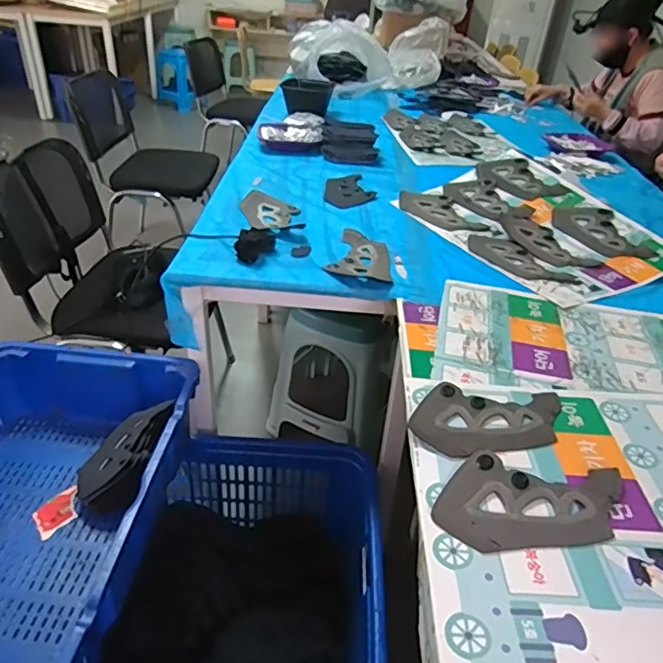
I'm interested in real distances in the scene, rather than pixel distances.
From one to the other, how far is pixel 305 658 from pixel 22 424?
2.441 ft

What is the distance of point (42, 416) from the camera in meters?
1.17

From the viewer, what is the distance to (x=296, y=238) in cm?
113.5

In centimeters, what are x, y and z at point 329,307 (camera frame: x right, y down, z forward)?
(-0.4, -4.8, 108.2)

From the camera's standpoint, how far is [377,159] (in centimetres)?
162.3

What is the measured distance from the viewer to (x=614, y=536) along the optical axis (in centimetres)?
58.4

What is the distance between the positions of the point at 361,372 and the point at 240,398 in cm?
61.7

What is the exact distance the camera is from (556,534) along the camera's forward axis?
58.0 centimetres

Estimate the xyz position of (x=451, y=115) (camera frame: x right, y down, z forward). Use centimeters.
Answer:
(47.3, -85.4, 215.5)

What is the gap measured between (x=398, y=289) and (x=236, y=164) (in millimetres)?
746

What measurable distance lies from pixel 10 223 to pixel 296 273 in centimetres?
94.6

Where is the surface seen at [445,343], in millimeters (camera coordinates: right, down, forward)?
(181, 19, 861)

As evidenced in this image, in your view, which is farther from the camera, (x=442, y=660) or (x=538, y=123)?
(x=538, y=123)

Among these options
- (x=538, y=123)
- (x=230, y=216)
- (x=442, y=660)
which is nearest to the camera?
(x=442, y=660)

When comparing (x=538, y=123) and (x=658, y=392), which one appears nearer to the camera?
(x=658, y=392)

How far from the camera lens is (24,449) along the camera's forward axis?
1104 mm

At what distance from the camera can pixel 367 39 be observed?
7.186 ft

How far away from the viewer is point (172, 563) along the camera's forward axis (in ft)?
3.60

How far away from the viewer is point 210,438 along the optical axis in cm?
118.5

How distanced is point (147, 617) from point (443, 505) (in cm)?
65.8

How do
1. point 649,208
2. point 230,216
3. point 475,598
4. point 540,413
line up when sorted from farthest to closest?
point 649,208
point 230,216
point 540,413
point 475,598

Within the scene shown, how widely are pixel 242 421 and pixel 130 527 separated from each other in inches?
44.59

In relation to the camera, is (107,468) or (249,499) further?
(249,499)
